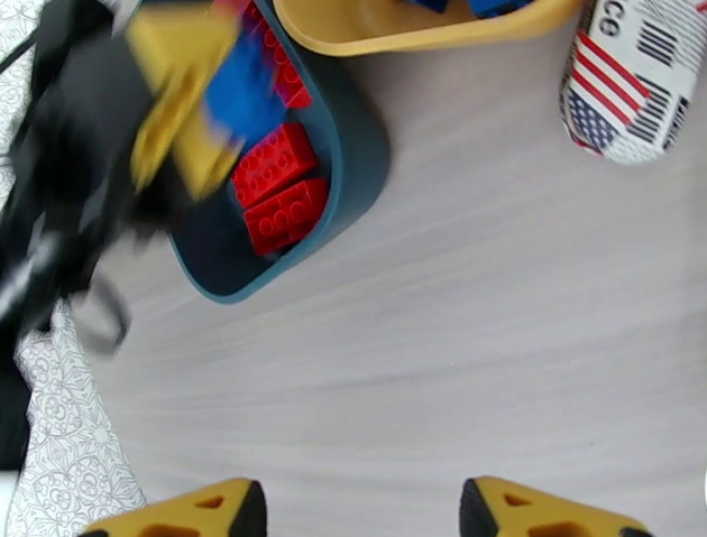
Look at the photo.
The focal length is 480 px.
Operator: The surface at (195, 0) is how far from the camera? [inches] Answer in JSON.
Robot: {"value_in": 12.3}
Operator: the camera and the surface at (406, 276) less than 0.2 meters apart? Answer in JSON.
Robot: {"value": false}
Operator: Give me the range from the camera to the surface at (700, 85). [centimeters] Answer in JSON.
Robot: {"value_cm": 16.1}
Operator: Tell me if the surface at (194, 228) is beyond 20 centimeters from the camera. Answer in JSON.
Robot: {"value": true}
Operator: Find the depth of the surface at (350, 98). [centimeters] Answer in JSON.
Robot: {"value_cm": 24.5}
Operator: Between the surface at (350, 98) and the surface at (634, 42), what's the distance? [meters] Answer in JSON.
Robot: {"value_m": 0.150}
